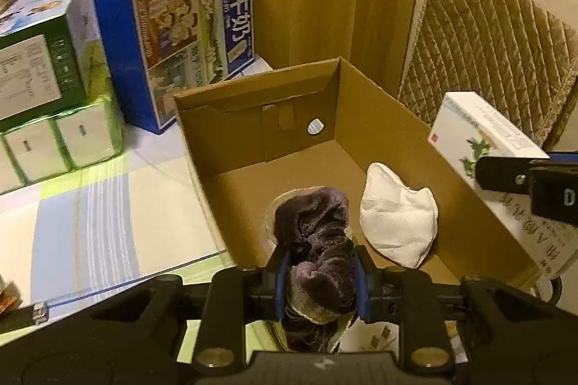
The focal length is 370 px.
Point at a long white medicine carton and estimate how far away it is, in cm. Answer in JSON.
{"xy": [481, 142], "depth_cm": 20.0}
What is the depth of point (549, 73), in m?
0.581
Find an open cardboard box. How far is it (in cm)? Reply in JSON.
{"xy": [383, 108], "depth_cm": 39.9}
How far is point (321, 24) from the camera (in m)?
0.800
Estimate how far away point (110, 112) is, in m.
0.436
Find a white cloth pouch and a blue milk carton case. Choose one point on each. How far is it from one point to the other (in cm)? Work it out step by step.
White cloth pouch: pixel (397, 221), depth ≈ 35.5 cm
Blue milk carton case: pixel (182, 35), depth ≈ 49.1 cm
Difference across the image ≈ 37.6 cm
Depth difference = 49.1 − 35.5 = 13.6 cm
Distance = √(difference across the image² + depth difference²) = √(37.6² + 13.6²) = 40.0 cm
